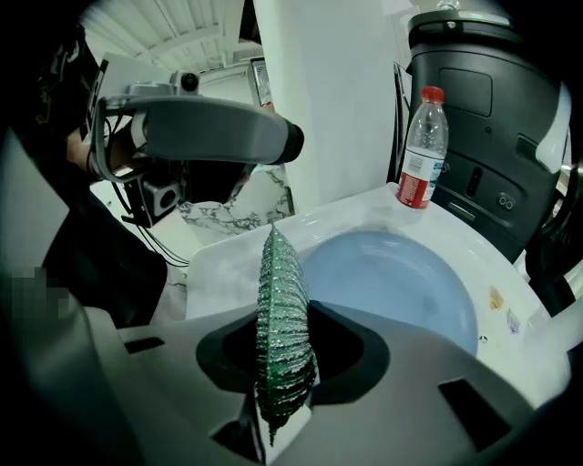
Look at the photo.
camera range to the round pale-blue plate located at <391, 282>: 15.9 cm
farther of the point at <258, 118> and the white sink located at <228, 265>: the white sink located at <228, 265>
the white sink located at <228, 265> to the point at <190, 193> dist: 12.1 cm
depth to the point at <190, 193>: 11.2 cm
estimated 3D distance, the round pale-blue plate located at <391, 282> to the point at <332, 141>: 26.7 cm
